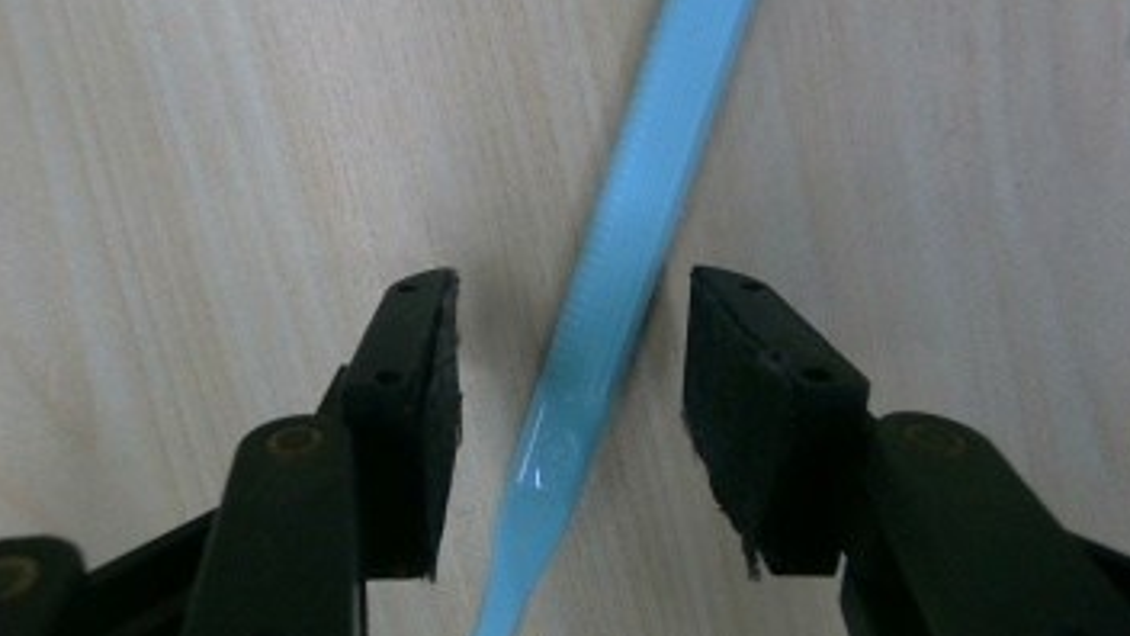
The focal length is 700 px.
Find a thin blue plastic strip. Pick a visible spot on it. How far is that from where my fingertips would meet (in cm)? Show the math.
Where the fingertips would meet: pixel (582, 312), depth ≈ 11.2 cm
Thin blue plastic strip: pixel (598, 329), depth ≈ 11.1 cm
Forward = object depth − fingertip depth = 11.1 − 11.2 = -0.1 cm
Right of the fingertips ≈ 0.2 cm
Down from the fingertips ≈ 0.3 cm
Total distance = √(forward² + right² + down²) = √((-0.1)² + 0.2² + 0.3²) = 0.4 cm
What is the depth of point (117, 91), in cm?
11.5
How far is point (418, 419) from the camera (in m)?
0.071
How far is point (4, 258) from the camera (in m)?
0.121
